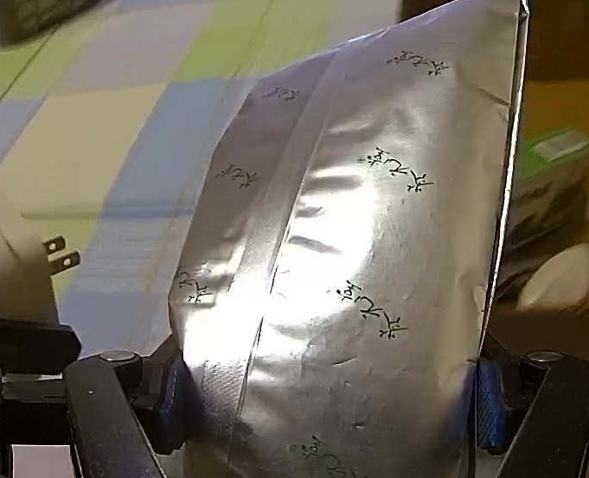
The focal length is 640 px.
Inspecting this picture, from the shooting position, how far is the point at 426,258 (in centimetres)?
11.2

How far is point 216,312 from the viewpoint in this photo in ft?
0.38

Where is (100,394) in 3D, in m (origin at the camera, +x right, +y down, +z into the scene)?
(-0.028, 0.022, 0.088)

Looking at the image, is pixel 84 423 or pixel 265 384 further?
pixel 265 384

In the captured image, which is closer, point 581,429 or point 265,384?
point 581,429

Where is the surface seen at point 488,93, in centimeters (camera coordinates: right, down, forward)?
(3.9, -2.9, 12.4)

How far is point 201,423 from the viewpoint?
110 mm

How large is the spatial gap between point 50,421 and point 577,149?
0.36m

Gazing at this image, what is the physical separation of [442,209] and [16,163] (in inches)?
22.18

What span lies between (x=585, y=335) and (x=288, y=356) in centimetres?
16.1

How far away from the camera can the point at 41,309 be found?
7.95 inches

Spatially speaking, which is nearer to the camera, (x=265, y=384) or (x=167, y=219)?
(x=265, y=384)

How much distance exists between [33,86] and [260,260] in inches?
25.91

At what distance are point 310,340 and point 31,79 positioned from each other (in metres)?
0.69

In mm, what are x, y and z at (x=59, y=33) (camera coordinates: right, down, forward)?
(-305, -257, 764)

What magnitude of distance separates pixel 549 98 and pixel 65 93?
486 millimetres

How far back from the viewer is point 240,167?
0.13m

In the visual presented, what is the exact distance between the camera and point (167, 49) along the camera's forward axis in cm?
67.3

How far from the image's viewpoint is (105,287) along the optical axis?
457 millimetres

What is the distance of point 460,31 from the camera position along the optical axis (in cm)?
13.0

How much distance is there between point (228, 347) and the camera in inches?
4.45

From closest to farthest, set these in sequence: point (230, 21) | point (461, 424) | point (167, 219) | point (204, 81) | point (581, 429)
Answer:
point (581, 429)
point (461, 424)
point (167, 219)
point (204, 81)
point (230, 21)

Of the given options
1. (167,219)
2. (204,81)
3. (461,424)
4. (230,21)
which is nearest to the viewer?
(461,424)
